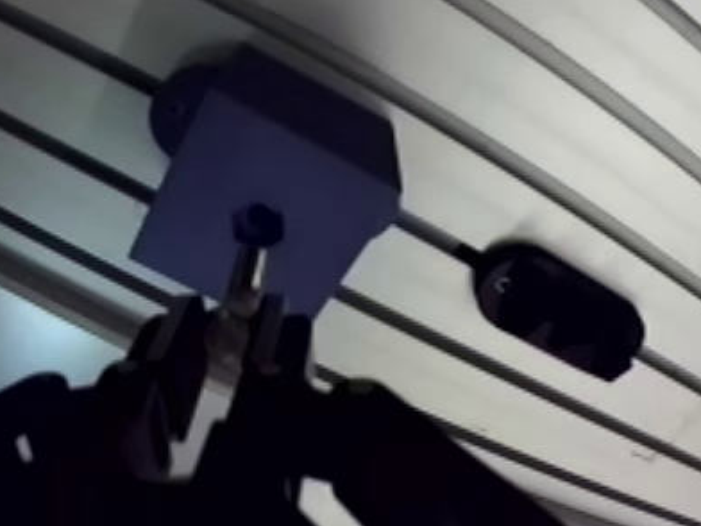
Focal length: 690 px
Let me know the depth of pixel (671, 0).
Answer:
Approximately 26.2 cm.
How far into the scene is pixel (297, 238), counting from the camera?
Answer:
Approximately 24.3 cm.
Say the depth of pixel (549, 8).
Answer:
Approximately 26.5 cm.
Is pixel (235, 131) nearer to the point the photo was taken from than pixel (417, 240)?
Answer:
Yes.
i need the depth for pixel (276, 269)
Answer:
Approximately 24.9 cm.
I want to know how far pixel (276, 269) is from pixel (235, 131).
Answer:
Approximately 5.4 cm.
